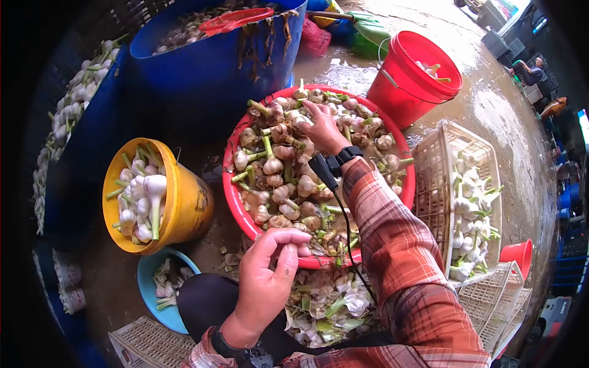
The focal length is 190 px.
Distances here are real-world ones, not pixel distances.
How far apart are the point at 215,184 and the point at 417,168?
800 millimetres

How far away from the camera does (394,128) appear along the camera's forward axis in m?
0.611

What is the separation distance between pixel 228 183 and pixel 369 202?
0.392m

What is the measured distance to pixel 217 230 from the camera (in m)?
0.640

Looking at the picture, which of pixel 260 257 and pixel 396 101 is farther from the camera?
pixel 396 101

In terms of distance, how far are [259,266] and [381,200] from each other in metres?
0.194

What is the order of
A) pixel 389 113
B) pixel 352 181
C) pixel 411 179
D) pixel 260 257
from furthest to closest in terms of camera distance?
1. pixel 389 113
2. pixel 411 179
3. pixel 352 181
4. pixel 260 257

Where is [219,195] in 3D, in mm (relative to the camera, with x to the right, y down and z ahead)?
(-357, 34, 685)

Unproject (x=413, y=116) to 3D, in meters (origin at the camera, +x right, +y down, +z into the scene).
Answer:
(0.451, -0.305, 0.698)

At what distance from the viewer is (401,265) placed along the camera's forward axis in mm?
199

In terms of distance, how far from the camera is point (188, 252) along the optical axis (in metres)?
0.582

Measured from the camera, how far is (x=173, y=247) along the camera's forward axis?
57.1 centimetres

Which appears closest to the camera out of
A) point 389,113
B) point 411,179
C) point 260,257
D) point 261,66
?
point 260,257

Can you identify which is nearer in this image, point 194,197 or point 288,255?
point 288,255

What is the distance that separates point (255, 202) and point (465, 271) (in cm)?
66.3

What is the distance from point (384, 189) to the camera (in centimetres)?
28.0

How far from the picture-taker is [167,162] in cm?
34.4

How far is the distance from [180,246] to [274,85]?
690 millimetres

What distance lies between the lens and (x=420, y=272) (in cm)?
17.7

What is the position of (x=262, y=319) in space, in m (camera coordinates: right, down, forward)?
(-0.054, 0.149, 0.169)

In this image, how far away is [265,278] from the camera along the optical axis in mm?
188

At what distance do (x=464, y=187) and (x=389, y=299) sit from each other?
1.553 ft

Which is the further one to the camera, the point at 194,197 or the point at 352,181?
the point at 194,197
